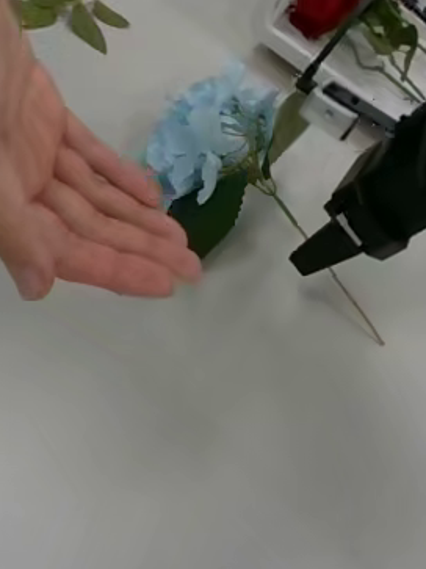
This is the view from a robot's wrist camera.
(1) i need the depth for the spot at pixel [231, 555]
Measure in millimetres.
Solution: About 402 mm
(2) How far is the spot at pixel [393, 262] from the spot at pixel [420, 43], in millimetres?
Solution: About 429 mm
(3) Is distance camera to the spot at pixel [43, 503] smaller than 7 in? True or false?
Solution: False
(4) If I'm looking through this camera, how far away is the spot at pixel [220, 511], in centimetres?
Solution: About 41.3 cm
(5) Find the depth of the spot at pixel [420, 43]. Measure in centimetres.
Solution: About 87.1 cm
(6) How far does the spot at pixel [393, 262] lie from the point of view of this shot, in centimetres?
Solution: About 62.7 cm
